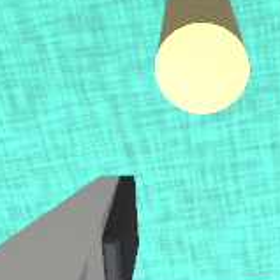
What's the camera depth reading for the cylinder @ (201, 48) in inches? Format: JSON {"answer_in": 7.1}
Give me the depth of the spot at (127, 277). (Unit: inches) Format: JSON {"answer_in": 3.5}
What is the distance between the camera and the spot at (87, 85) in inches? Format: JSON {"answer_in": 10.9}
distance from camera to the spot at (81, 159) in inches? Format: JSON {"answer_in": 11.5}
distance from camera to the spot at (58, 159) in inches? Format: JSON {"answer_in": 11.5}
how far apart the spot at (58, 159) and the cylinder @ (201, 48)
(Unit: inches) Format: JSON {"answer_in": 5.0}
